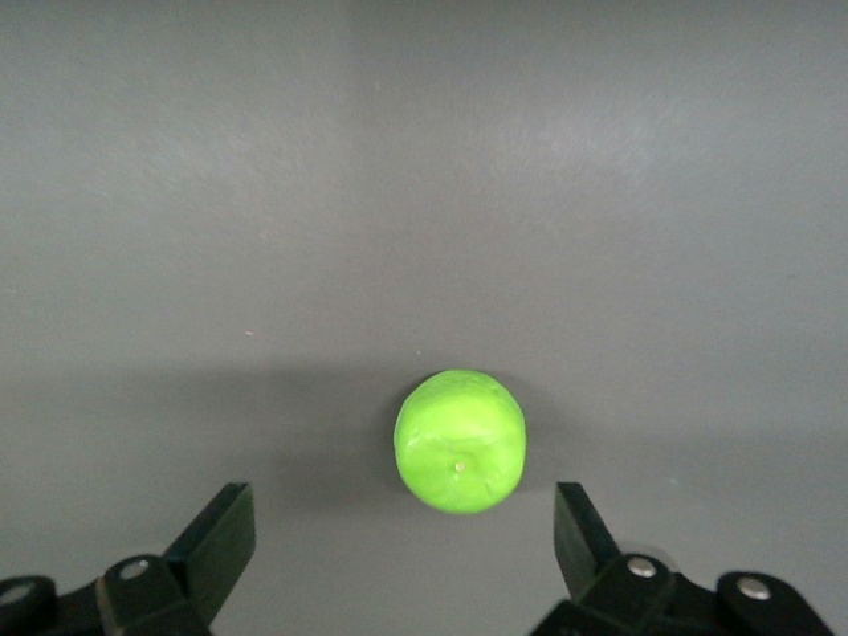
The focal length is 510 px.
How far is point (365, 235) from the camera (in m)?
0.319
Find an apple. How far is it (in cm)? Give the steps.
Position in the image: (459, 440)
Edge pixels: (460, 370), (460, 514)
Size in pixels = 514 - 370 = 144 px
Physical size: about 7.7 cm
Depth = focal length * physical size / size in pixels = 510 * 7.7 / 144 = 27.3 cm
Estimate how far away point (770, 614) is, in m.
0.089
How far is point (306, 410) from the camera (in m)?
0.337
